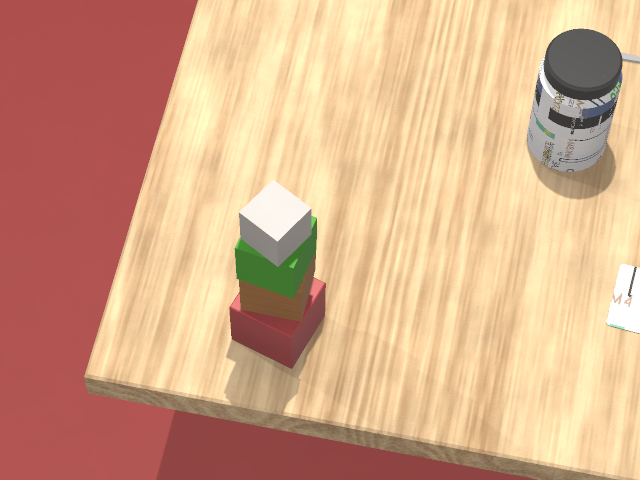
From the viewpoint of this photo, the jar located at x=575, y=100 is 1.33 m away.
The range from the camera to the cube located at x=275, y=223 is 1.19 m.
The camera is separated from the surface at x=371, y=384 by 1.32 m.
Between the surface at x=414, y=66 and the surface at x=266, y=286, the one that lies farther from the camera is the surface at x=414, y=66.
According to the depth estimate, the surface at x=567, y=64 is 1.33 m from the camera.
